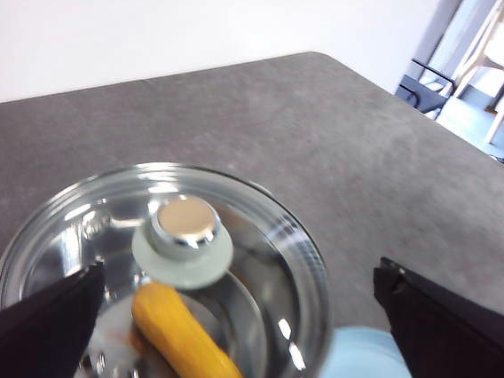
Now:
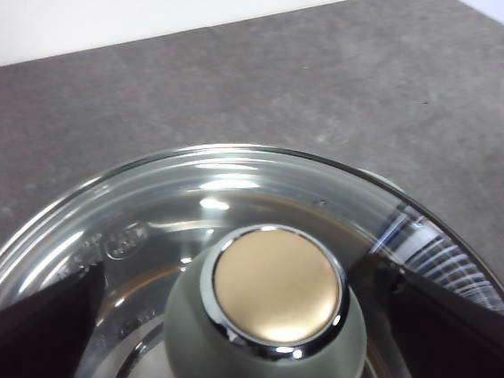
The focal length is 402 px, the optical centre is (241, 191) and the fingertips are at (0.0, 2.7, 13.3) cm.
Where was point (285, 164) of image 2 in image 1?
[198, 176]
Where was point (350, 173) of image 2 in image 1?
[240, 182]
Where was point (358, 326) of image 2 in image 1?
[226, 241]
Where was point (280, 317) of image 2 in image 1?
[188, 232]
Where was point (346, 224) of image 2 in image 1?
[233, 211]
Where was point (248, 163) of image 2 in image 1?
[174, 176]
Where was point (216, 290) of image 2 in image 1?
[160, 223]
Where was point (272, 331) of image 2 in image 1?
[184, 236]
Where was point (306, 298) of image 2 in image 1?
[200, 226]
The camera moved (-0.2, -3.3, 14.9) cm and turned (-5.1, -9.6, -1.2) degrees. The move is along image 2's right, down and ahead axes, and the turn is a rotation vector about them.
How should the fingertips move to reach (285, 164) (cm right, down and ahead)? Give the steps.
Same point in image 1: (198, 176)
Lens distortion: small
With the camera's turn undone = (198, 176) rotated by (5.1, 9.6, 1.2) degrees = (266, 140)
Parallax in y = 140 − 164 = -24 px
Pixels from centre = 140 − 191 = -51 px
Depth = (focal length × move down − pixels from centre × move ahead) / parallax = (402 × (-3.3) − (-51) × 14.9) / (-24) = (-1326.6 − (-759.9)) / (-24) = -566.7 / (-24) = 23.6 cm
Right of the camera = (x − centre x) × depth / focal length = (285 − 241) × 23.6 / 402 = 2.6 cm
Down from the camera = (y − centre y) × depth / focal length = (164 − 191) × 23.6 / 402 = -1.6 cm
From the fingertips = (right, down, depth) − fingertips = (2.6, -1.6, 23.6) − (0.0, 2.7, 13.3) = (2.6, -4.3, 10.3) cm
Between the fingers? no
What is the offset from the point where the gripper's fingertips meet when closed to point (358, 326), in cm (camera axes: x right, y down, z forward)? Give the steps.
Same point in image 1: (226, 241)
Lens distortion: small
With the camera's turn undone = (226, 241) rotated by (5.1, 9.6, 1.2) degrees = (293, 206)
Parallax in y = 206 − 326 = -120 px
Pixels from centre = 206 − 191 = 15 px
Depth = (focal length × move down − pixels from centre × move ahead) / parallax = (402 × (-3.3) − 15 × 14.9) / (-120) = (-1326.6 − 223.5) / (-120) = -1550.1 / (-120) = 12.9 cm
Right of the camera = (x − centre x) × depth / focal length = (358 − 241) × 12.9 / 402 = 3.8 cm
Down from the camera = (y − centre y) × depth / focal length = (326 − 191) × 12.9 / 402 = 4.3 cm
From the fingertips = (right, down, depth) − fingertips = (3.8, 4.3, 12.9) − (0.0, 2.7, 13.3) = (3.8, 1.6, -0.4) cm
Between the fingers? maybe
